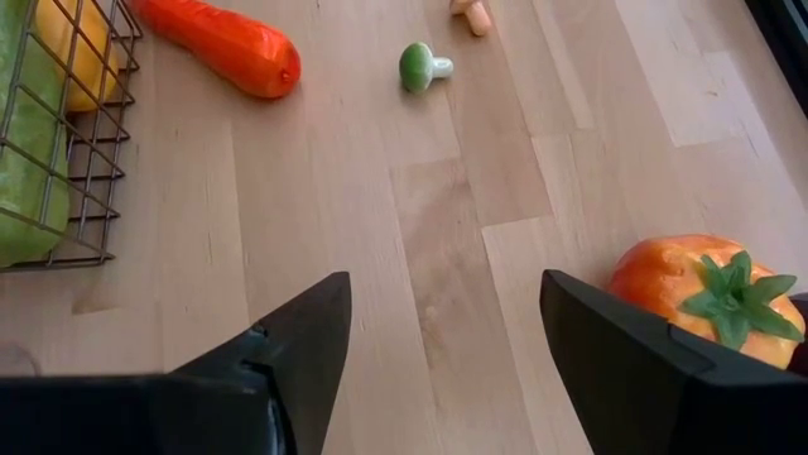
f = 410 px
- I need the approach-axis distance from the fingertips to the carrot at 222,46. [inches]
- 7 in
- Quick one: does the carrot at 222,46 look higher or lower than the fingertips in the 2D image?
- higher
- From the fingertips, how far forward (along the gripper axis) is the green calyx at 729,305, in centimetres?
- 6 cm
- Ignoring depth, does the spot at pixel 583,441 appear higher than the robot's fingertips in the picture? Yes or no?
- no
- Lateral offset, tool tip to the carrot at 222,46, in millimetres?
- left: 122 mm
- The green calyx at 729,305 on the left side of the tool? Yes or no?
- no
